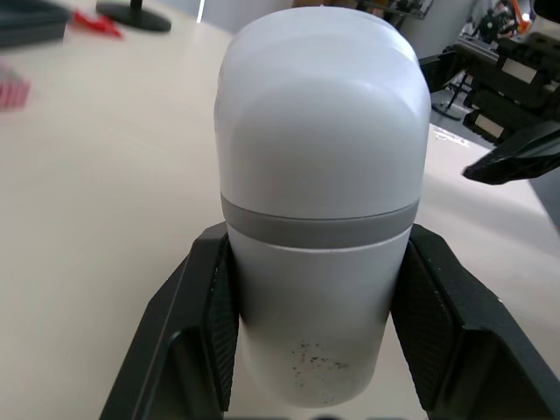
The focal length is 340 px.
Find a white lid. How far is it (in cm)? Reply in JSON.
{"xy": [324, 100], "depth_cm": 5.7}
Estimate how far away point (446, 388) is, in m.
0.063
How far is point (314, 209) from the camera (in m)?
0.061
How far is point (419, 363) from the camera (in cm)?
6.9
